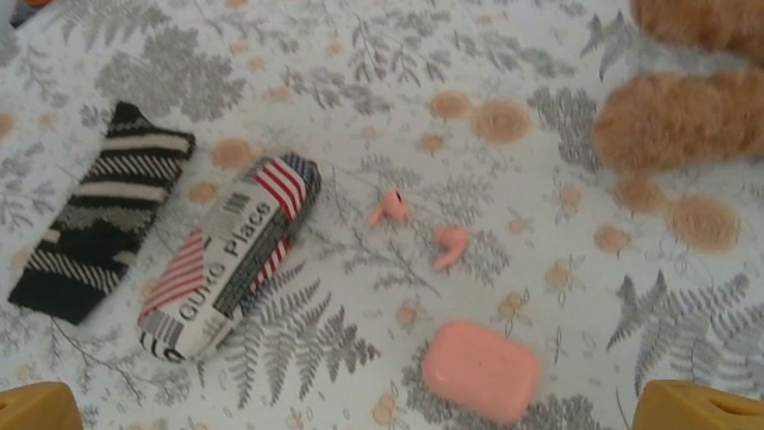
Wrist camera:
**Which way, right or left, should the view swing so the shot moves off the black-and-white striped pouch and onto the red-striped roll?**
right

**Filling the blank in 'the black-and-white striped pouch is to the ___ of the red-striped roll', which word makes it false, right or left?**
right

